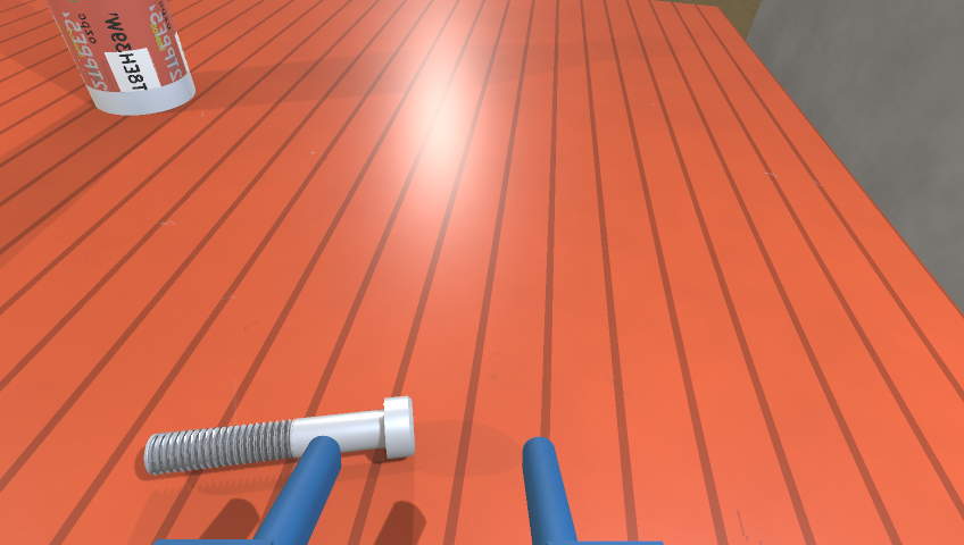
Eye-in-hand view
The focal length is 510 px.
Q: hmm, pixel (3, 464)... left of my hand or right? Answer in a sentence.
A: I'd say left.
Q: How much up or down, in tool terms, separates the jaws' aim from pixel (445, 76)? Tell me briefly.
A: Looks like 0.119 metres up.
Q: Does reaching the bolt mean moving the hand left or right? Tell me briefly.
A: Left, as far as I can tell.
